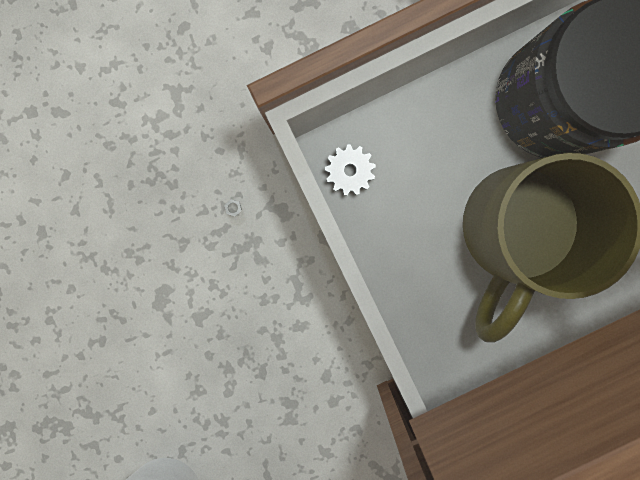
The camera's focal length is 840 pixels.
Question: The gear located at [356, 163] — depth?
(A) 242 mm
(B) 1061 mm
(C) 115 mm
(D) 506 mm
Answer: (D)

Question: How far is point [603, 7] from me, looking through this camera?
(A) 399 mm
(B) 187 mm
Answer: (A)

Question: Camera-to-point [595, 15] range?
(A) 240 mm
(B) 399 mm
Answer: (B)

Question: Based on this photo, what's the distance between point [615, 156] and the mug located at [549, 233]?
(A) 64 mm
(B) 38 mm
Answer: (A)

